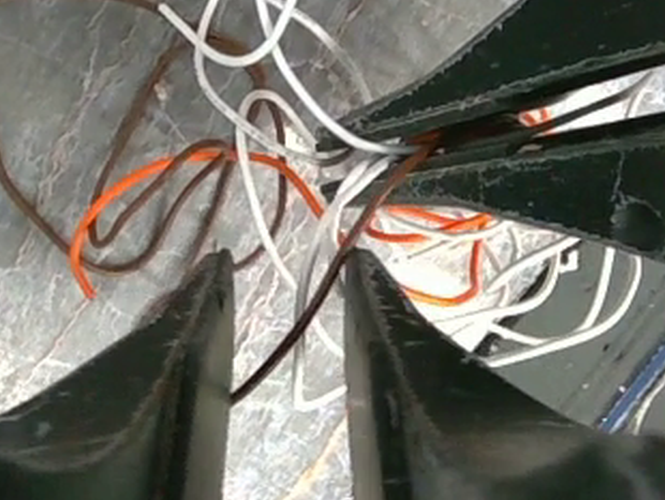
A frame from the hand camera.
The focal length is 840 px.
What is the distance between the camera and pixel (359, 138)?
15.6 centimetres
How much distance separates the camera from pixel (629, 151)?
10.9 centimetres
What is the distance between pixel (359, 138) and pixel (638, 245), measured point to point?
5.9 centimetres
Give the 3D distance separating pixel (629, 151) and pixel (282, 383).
13.7 centimetres
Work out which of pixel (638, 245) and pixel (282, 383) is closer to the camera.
pixel (638, 245)
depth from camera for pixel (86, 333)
19.6 centimetres
